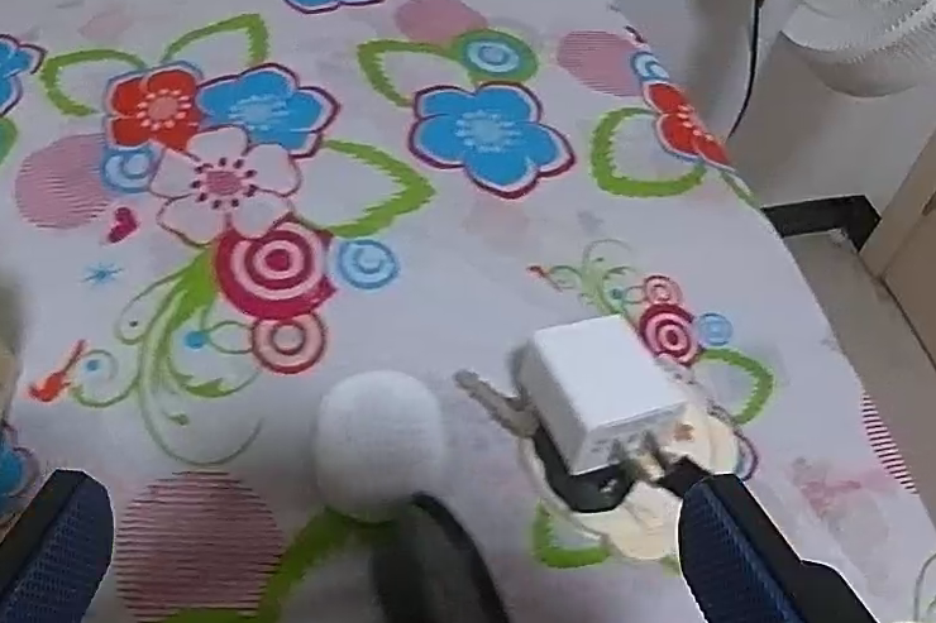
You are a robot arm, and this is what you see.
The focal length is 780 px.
The translation of the black disc at pixel 445,618 that puts it where the round white case at pixel 378,441 is, in camera coordinates, is 2 cm to the left, 4 cm up and 6 cm forward.
The way the white plug adapter at pixel 591,405 must go, vertically in the frame, to land at the black disc at pixel 445,618 is down.
Since the white plug adapter at pixel 591,405 won't move, the black disc at pixel 445,618 must go to the right in the image to meet it.
